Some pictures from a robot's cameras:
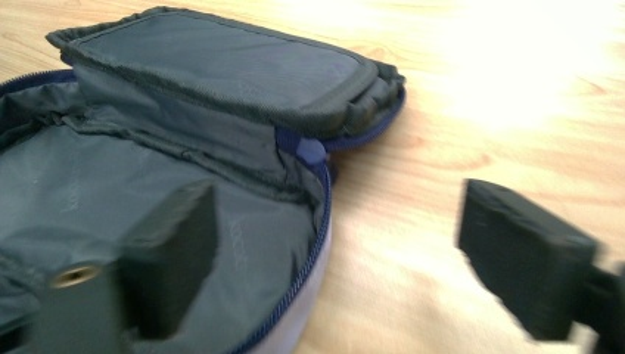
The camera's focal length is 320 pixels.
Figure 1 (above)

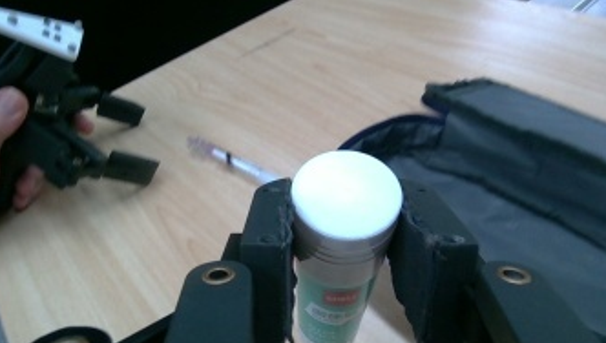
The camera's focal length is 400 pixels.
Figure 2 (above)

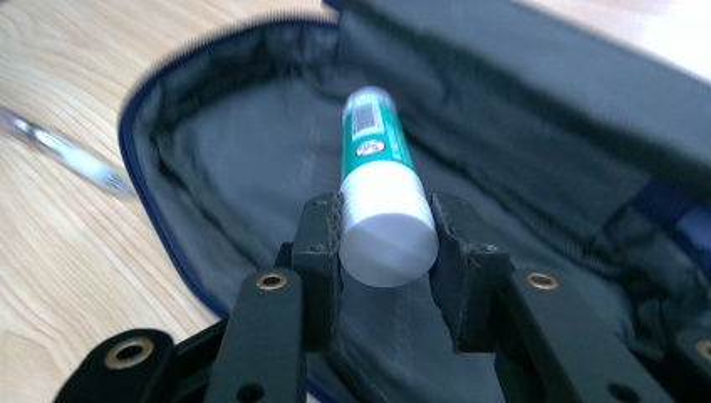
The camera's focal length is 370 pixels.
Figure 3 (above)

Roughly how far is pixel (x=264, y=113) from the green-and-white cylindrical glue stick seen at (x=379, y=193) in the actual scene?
5.4 inches
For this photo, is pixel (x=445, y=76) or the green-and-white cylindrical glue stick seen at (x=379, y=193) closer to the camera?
the green-and-white cylindrical glue stick seen at (x=379, y=193)
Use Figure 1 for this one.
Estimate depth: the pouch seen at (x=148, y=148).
7.5 inches
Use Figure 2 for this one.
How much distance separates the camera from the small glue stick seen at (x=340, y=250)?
3.5 inches
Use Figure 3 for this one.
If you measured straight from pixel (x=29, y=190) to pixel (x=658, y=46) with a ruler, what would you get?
14.0 inches
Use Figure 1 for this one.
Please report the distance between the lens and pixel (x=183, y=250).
2.8 inches
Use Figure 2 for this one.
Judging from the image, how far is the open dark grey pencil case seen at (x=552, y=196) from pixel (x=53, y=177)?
13.5 inches
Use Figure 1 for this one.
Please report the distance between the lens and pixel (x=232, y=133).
6.3 inches
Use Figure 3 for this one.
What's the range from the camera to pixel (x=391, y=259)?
3.6 inches
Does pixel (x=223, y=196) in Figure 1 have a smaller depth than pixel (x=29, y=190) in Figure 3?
yes
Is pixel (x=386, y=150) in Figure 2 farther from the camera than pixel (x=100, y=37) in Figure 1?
yes
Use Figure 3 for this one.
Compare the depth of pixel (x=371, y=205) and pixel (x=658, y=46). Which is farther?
pixel (x=658, y=46)
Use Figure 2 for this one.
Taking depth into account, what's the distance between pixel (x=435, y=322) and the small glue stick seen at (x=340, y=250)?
1.0 inches
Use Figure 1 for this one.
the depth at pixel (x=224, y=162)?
6.7 inches
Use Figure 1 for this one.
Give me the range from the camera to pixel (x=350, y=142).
5.4 inches
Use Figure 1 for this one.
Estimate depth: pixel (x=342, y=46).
8.7 inches
